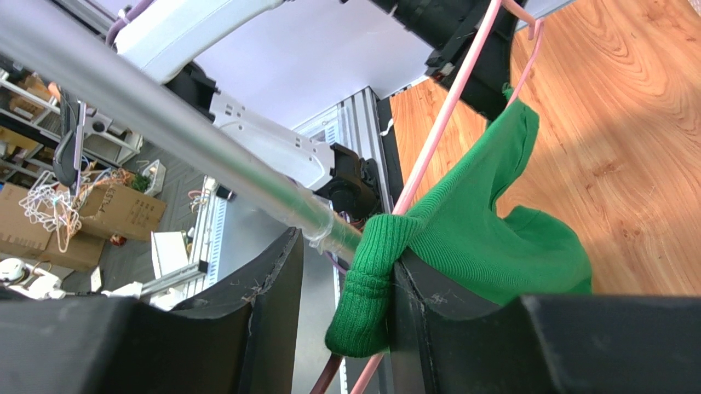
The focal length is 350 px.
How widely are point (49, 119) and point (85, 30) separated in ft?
14.80

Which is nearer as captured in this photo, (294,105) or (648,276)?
(648,276)

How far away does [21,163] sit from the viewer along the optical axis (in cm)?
362.2

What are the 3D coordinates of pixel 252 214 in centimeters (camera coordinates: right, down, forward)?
(-23.0, 4.5, 86.8)

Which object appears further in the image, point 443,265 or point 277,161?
point 277,161

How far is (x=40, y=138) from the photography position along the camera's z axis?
11.357 ft

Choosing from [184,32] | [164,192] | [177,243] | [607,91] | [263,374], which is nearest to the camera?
[263,374]

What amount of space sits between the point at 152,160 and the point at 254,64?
340.0 cm

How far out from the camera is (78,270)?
340.7cm

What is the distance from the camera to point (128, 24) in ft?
1.14

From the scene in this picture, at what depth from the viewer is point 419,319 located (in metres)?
0.08

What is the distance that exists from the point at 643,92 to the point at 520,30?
24.5 cm

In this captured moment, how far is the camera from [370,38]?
2.370ft

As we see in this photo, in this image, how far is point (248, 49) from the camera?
0.73 m

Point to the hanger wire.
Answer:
(437, 129)

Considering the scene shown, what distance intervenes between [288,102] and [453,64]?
609 mm

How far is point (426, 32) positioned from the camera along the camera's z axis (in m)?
0.31

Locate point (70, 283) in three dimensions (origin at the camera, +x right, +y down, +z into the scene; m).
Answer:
(-2.713, 0.868, 3.444)
